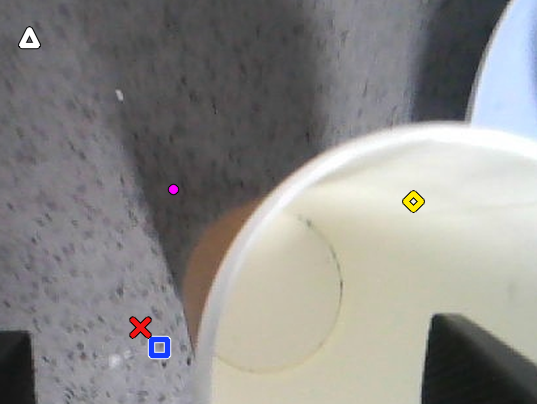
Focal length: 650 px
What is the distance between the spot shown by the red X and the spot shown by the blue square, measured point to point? About 0.010m
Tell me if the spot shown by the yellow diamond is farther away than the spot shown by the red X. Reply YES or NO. NO
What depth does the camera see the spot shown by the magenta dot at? About 0.233m
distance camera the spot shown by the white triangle About 0.221m
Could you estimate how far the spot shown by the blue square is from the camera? About 0.233m
